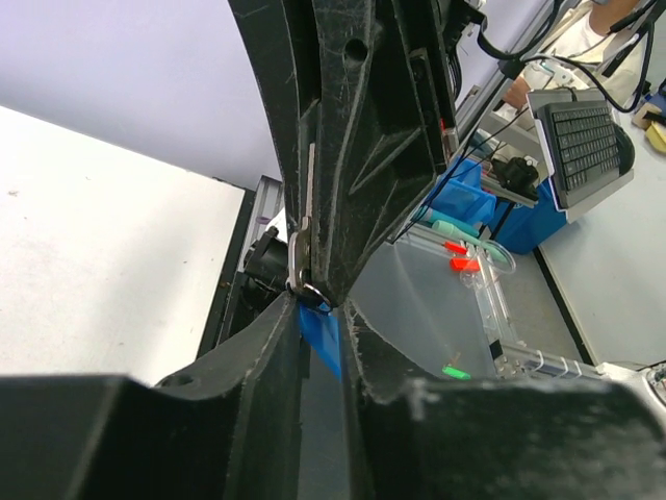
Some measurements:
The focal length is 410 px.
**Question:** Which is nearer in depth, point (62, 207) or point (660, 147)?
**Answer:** Point (62, 207).

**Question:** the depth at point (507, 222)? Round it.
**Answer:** 2.5m.

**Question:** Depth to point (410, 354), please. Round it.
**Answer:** 0.7m.

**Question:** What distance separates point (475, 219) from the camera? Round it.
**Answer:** 1.1m.

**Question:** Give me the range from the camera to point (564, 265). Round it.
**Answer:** 2.6m.

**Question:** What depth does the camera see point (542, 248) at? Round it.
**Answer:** 2.8m.

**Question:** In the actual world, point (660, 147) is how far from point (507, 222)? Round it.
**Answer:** 0.8m.

